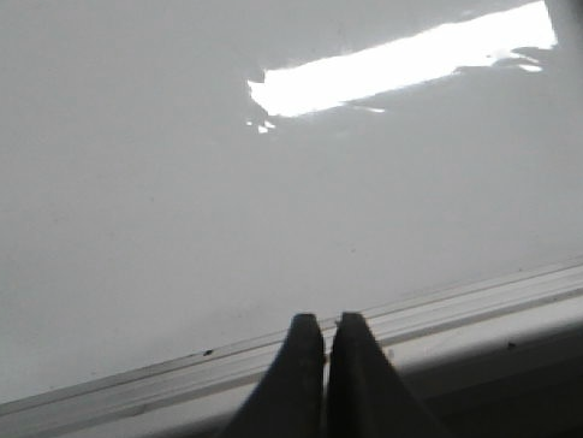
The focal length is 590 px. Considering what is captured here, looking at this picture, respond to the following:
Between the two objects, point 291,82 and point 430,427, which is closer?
point 430,427

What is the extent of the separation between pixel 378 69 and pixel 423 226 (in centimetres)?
5.4

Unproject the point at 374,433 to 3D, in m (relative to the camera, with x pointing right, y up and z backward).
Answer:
(0.010, -0.027, -0.075)

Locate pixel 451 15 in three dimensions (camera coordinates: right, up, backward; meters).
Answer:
(0.054, 0.069, -0.195)

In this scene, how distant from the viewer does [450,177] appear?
0.182 metres

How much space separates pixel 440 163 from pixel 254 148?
5.8cm

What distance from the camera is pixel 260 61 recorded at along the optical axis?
0.188 metres

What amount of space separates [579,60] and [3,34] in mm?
186

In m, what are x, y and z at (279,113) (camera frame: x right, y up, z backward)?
(-0.004, 0.033, -0.186)

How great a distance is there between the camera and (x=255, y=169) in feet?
0.591

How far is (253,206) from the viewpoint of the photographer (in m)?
0.177

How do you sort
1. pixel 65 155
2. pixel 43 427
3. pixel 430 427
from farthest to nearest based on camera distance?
pixel 65 155 > pixel 43 427 > pixel 430 427

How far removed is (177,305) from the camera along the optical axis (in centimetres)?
17.0

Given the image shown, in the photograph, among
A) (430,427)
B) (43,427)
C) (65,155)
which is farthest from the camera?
(65,155)

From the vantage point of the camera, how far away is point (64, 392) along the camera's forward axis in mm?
164

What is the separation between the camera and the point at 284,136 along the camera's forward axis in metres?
0.183

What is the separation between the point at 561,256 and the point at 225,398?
0.350ft

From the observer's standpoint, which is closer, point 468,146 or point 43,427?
point 43,427

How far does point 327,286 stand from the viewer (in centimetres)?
17.2

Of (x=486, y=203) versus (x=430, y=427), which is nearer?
(x=430, y=427)

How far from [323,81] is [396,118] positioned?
1.03 inches

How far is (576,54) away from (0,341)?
197mm

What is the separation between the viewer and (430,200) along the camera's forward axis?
18.0 cm
